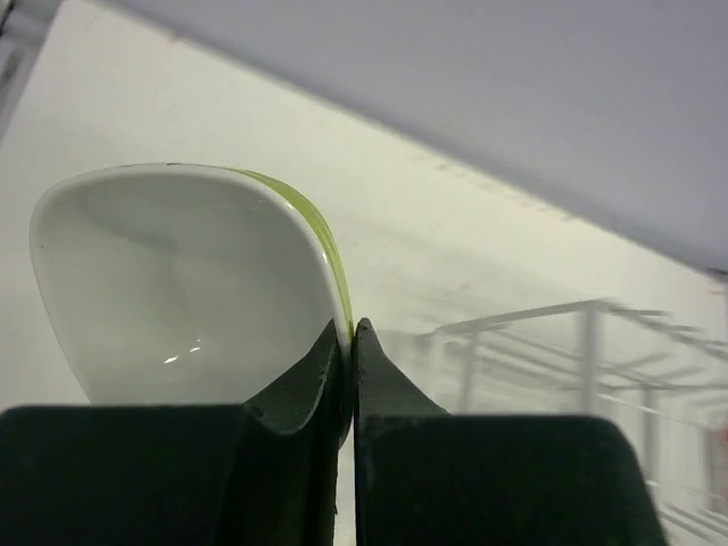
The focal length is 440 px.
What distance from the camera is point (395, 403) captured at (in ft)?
0.266

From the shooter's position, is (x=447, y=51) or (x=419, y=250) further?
(x=419, y=250)

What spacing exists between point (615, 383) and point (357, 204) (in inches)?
18.18

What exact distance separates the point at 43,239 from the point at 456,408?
0.434 metres

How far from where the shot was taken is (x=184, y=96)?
424mm

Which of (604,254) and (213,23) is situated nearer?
(213,23)

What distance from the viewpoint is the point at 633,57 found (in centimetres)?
41.4

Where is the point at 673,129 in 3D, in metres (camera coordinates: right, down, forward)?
(0.344, -0.168, 0.498)

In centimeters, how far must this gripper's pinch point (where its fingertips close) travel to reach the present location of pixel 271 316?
5.2

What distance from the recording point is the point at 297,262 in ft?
0.576

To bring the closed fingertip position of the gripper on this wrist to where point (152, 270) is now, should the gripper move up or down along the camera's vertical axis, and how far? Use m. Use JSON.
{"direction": "up", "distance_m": 0.027}

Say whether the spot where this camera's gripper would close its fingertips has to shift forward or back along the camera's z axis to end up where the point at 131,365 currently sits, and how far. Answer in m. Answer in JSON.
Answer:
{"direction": "forward", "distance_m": 0.027}

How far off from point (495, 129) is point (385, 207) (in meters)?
0.178

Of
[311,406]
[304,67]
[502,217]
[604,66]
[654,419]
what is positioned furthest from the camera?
[654,419]

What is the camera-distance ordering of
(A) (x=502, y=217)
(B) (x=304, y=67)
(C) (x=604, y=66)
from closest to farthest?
(C) (x=604, y=66)
(B) (x=304, y=67)
(A) (x=502, y=217)

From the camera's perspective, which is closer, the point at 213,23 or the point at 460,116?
the point at 213,23

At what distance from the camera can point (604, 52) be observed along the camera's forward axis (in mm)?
415

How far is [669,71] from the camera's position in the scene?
0.423 metres

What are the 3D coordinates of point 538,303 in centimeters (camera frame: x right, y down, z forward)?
(22.4, 3.6, 59.3)

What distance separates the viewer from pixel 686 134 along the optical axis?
1.653ft

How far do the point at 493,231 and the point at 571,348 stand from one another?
0.198m

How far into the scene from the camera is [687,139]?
20.16 inches

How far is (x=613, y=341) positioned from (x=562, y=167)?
0.268m

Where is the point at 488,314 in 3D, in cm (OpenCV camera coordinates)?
(14.4, 4.7, 54.4)

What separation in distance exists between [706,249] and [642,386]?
11.97 inches

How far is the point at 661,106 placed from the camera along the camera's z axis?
46.8 cm

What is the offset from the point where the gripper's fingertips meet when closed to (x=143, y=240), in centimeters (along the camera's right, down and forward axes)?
(-7.9, -3.8, 2.0)
